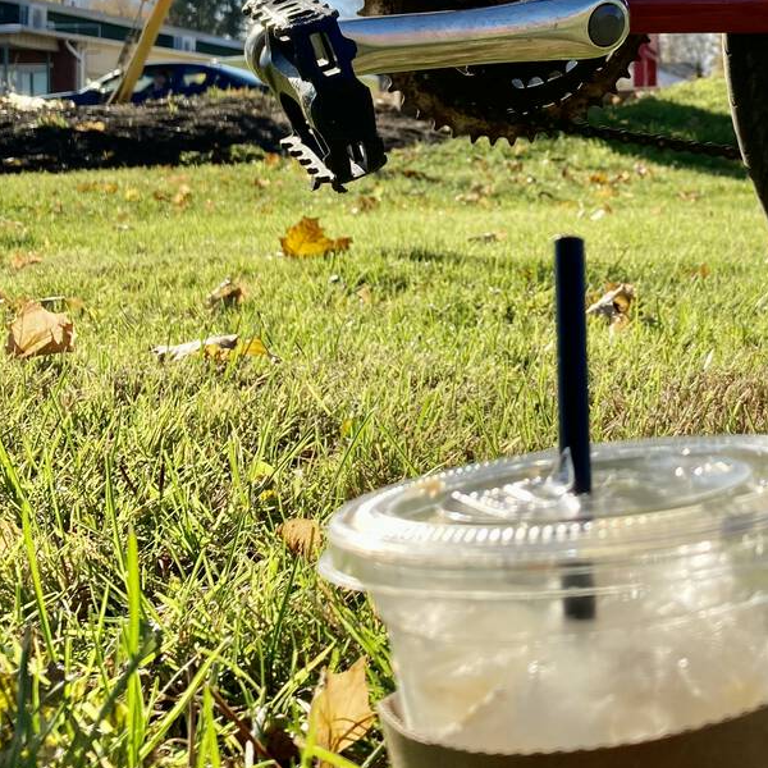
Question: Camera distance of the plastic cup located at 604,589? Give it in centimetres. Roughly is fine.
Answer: About 29 centimetres

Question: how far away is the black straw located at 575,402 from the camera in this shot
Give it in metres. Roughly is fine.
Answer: About 0.33 metres

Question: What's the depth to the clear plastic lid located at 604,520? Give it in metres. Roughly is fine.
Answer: About 0.30 metres

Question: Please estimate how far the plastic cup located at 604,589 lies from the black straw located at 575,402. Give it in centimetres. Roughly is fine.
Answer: About 4 centimetres

